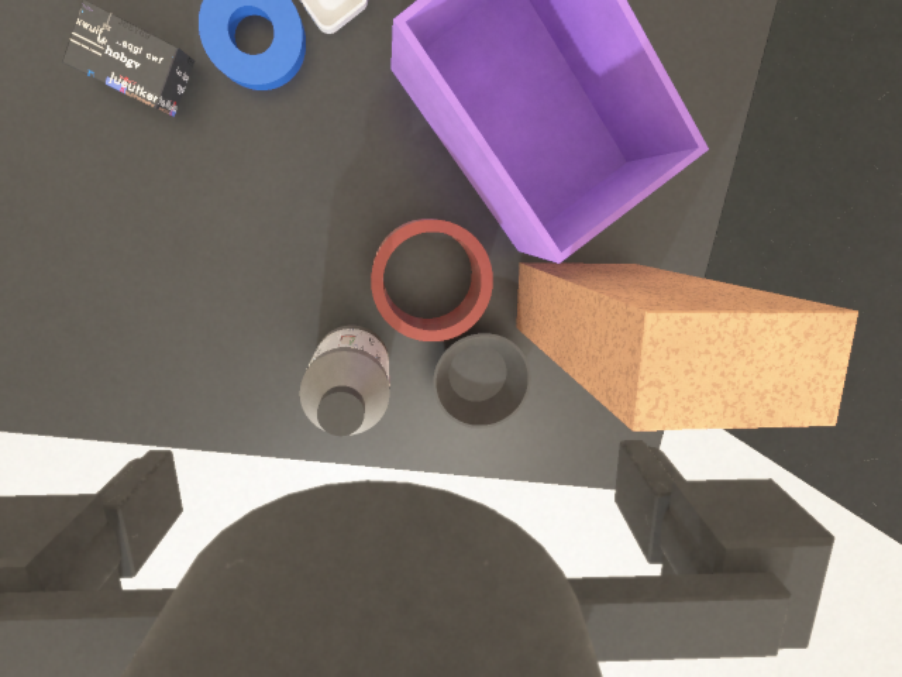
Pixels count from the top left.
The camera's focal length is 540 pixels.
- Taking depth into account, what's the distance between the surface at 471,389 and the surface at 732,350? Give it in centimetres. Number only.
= 26
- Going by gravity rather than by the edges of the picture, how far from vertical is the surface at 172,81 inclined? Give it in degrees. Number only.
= 1
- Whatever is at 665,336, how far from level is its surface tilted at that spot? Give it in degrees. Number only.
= 0
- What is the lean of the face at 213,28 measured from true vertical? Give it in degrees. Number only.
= 90
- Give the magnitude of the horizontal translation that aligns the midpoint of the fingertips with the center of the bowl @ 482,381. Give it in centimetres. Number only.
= 11
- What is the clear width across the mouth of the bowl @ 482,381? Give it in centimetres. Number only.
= 8
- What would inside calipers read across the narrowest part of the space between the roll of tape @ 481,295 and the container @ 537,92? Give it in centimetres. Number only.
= 3
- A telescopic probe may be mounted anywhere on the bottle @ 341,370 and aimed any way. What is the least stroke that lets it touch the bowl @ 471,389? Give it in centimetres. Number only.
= 4
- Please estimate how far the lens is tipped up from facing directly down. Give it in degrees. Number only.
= 15
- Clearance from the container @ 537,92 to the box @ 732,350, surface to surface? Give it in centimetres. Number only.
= 1
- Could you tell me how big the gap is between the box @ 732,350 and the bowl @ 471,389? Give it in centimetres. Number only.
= 1
